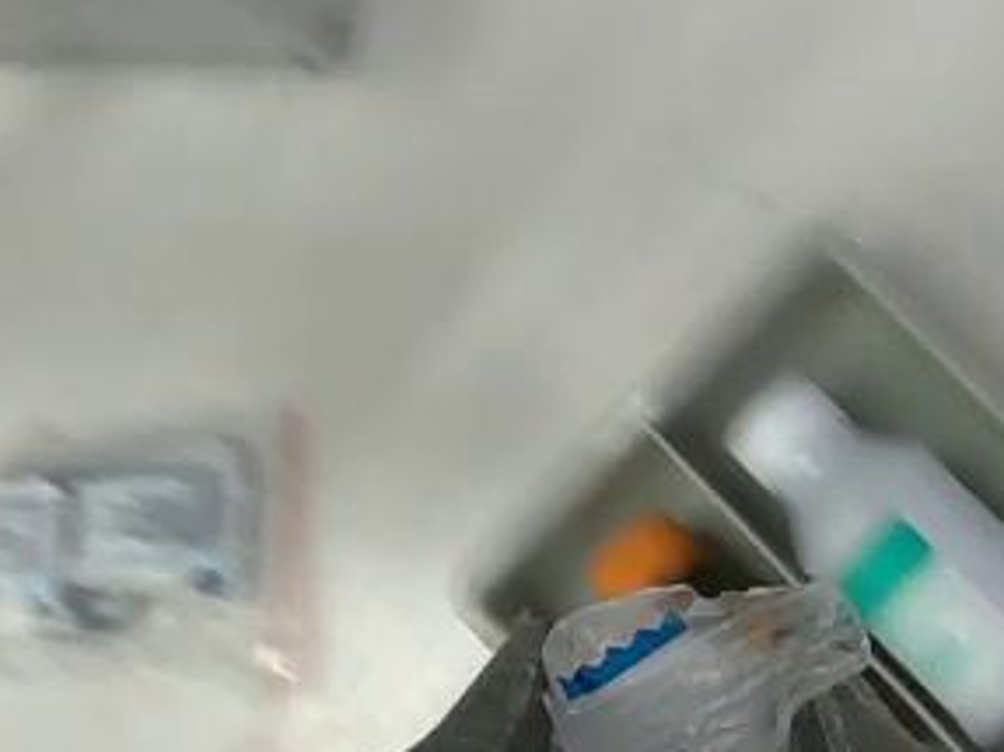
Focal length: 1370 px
From the viewpoint of someone facing the lens, which side is the white bottle near (x=946, y=585) on when compared to the white cap near (x=788, y=428), left or right?
A. right
B. left
B. left
If you cut the picture in two and binned the half with the white bottle near (x=946, y=585), which half, right or left, did you bin?
A. left
B. right
B. right
